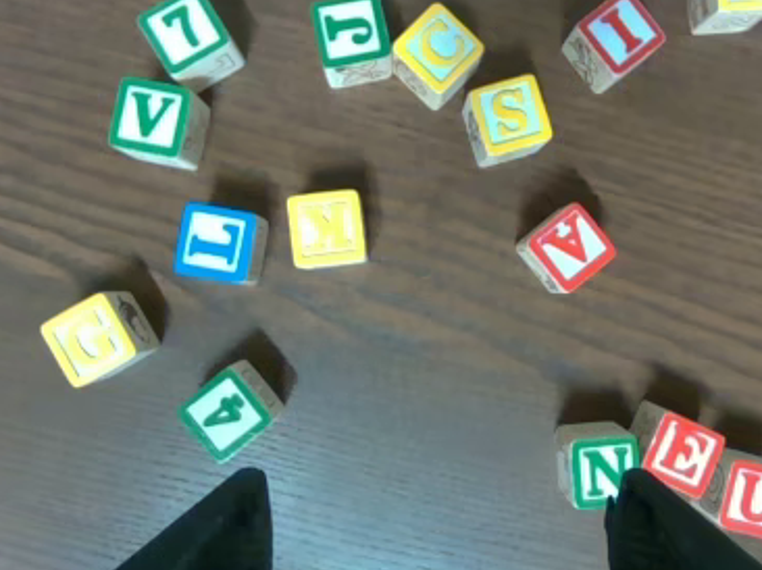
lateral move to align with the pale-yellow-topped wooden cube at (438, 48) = 0.1 centimeters to the right
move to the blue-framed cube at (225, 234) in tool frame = 8.7 centimeters to the left, 3.9 centimeters down and 18.8 centimeters forward
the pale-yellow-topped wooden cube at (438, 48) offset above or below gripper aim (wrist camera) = 2.9 centimeters up
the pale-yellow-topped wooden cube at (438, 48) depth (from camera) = 28.8 centimeters
